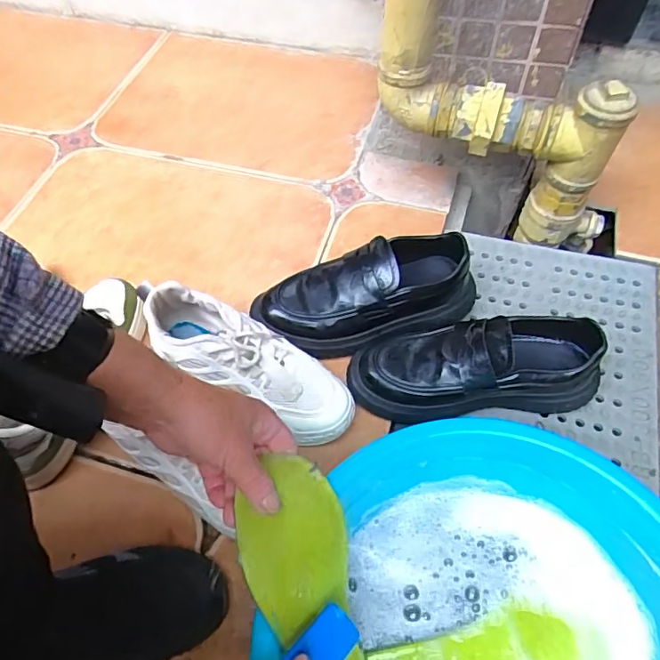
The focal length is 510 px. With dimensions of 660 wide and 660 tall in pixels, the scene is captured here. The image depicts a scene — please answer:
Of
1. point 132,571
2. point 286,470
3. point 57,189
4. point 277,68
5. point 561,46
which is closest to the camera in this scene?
point 286,470

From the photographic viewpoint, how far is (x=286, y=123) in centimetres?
94.7

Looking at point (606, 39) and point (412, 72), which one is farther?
point (606, 39)

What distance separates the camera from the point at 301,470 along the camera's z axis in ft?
1.392

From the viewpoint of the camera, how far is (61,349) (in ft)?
1.065

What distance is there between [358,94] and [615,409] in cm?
72.2

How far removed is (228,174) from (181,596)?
65.4cm

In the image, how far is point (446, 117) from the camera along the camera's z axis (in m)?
0.666

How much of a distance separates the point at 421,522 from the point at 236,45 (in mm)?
1091

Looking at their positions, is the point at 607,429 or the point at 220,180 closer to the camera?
the point at 607,429

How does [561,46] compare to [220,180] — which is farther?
[220,180]

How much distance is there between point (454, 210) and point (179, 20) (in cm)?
84.9

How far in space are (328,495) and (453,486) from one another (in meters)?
0.156

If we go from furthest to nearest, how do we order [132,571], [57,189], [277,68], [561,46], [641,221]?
[277,68] > [57,189] > [641,221] > [561,46] > [132,571]

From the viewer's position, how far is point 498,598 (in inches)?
17.91

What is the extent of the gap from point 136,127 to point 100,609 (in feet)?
2.727

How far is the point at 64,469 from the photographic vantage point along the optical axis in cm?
58.8

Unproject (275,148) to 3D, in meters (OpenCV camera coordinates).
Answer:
(-0.098, -0.324, 0.912)

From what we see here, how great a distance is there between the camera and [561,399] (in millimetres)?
576

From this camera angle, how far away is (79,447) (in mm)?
596

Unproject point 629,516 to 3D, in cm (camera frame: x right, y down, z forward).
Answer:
(25.0, 15.6, 42.7)

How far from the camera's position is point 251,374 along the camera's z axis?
56.5 centimetres

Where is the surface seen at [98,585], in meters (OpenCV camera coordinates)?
(-0.211, 0.233, 0.465)
